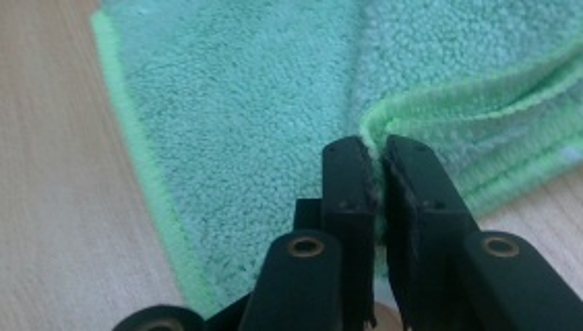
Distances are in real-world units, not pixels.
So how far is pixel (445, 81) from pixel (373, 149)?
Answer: About 26 millimetres
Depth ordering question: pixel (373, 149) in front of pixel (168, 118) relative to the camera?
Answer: Yes
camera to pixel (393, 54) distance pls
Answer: About 116 millimetres
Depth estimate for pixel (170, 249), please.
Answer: About 126 millimetres
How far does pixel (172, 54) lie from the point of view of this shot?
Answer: About 160 millimetres
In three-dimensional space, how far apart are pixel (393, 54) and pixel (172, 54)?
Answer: About 82 millimetres
